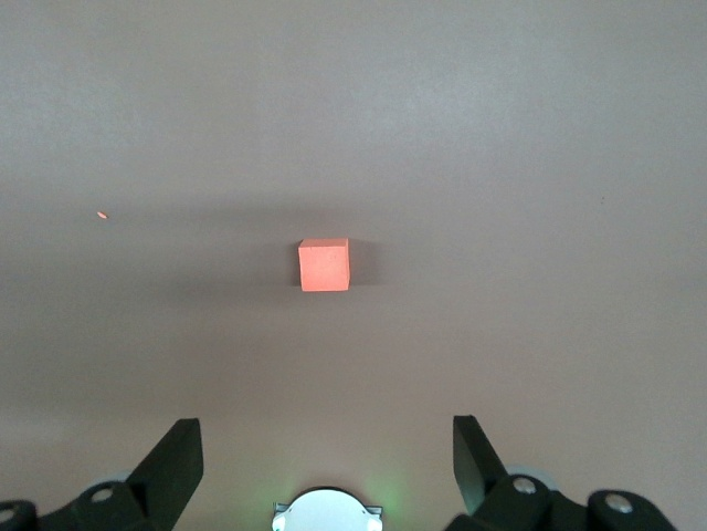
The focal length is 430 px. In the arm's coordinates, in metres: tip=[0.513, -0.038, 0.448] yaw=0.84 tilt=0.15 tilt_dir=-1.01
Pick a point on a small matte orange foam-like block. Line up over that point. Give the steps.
Small matte orange foam-like block: at (325, 271)
Where the gripper would land: (358, 226)
Gap right in the image ≈ -0.042 m
Gap up in the image ≈ -0.049 m
Image right, in the arm's axes = (cos(yaw), sin(yaw)) = (cos(0.84), sin(0.84)) = (0.667, 0.745)
Image up, in the arm's axes = (-sin(yaw), cos(yaw)) = (-0.745, 0.667)
Move = gap right * image right + gap up * image up = -0.042 * (0.667, 0.745) + (-0.049) * (-0.745, 0.667) = (0.008, -0.064) m
New position = tip + move = (0.513, -0.038) + (0.008, -0.064) = (0.521, -0.102) m
Length of the move = sqrt(0.008^2 + (-0.064)^2) = 0.064 m
Lined up before the move (within 0.02 m)? 0.064 >= 0.02, so no
